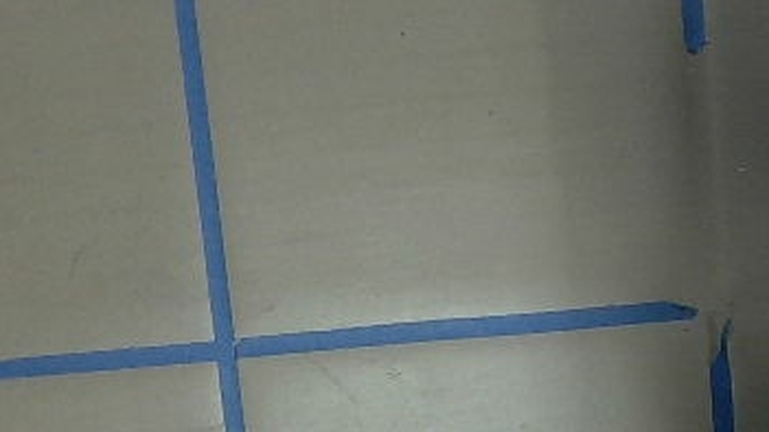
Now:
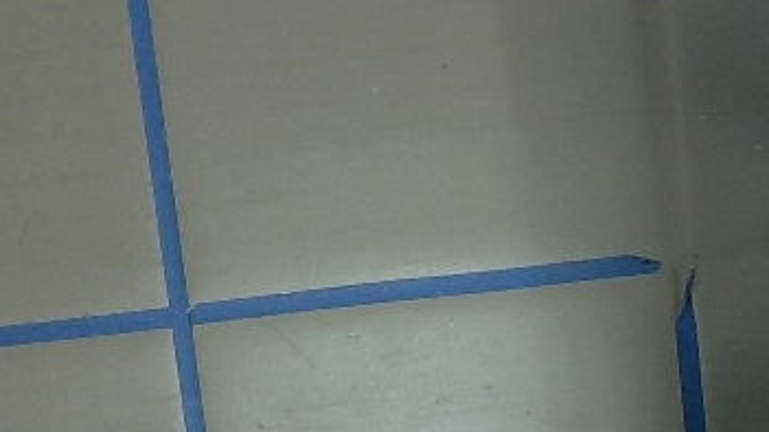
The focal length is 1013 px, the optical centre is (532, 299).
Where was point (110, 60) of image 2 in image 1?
[161, 98]
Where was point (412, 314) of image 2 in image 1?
[453, 354]
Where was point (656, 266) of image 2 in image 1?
[692, 313]
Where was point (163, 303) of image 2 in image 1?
[209, 337]
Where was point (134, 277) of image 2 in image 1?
[181, 311]
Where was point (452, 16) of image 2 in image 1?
[498, 64]
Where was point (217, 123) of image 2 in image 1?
[266, 163]
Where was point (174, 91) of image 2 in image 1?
[223, 130]
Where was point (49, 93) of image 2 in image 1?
[100, 129]
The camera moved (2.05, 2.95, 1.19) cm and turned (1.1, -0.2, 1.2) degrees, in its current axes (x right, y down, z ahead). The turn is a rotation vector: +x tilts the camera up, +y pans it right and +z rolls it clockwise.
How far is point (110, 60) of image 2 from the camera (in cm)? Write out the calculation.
Match in image 1: (161, 98)
Lens distortion: small
Without the rotation = (161, 98) rotated by (-1.1, 0.2, -1.2) degrees = (162, 126)
Shift in y = 126 − 60 = 66 px
Pixels from centre = 126 − 299 = -173 px
Depth = (focal length × move down − pixels from centre × move ahead) ÷ shift = (1013 × 2.95 − (-173) × 1.19) ÷ 66 = (2988.35 − (-205.87)) ÷ 66 = 3194.22 ÷ 66 = 48.4 cm
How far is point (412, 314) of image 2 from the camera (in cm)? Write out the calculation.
Match in image 1: (453, 354)
Lens distortion: small
Without the rotation = (453, 354) rotated by (-1.1, 0.2, -1.2) degrees = (458, 375)
Shift in y = 375 − 314 = 61 px
Pixels from centre = 375 − 299 = 76 px
Depth = (focal length × move down − pixels from centre × move ahead) ÷ shift = (1013 × 2.95 − 76 × 1.19) ÷ 61 = (2988.35 − 90.44) ÷ 61 = 2897.91 ÷ 61 = 47.5 cm
